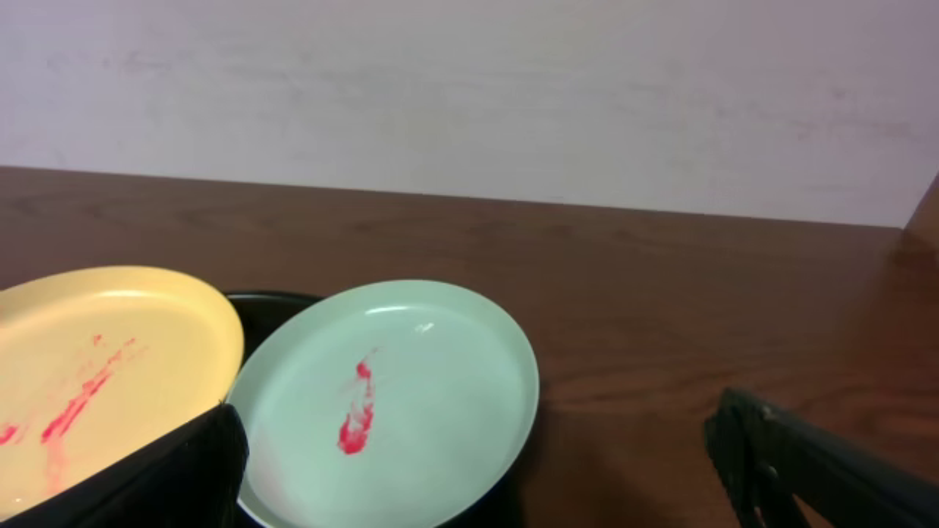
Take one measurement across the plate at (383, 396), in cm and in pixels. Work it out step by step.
Real size: about 17.4 cm
Edge pixels: (232, 404), (536, 404)
Size in the image = 536 - 232 = 304 px
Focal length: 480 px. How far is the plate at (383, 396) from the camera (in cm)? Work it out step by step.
Distance from the camera = focal length * real size / size in the image = 480 * 17.4 / 304 = 27.5 cm
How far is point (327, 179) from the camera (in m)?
0.630
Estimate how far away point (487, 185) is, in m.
0.625
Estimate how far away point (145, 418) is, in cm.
27.1
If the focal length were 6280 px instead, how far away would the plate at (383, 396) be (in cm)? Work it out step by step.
Distance from the camera = focal length * real size / size in the image = 6280 * 17.4 / 304 = 359.4 cm
